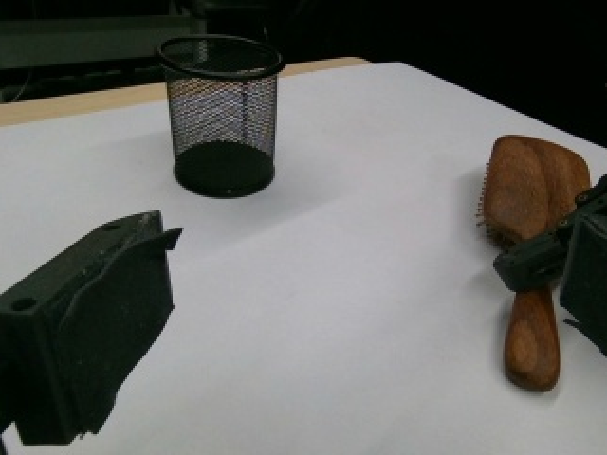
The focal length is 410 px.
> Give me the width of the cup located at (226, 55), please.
approx. 7.5 centimeters
